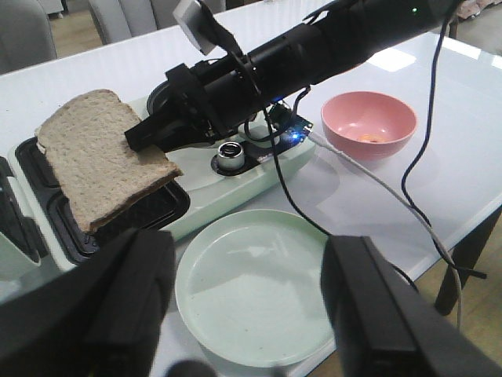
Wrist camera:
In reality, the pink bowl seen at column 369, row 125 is 12.9 centimetres wide.
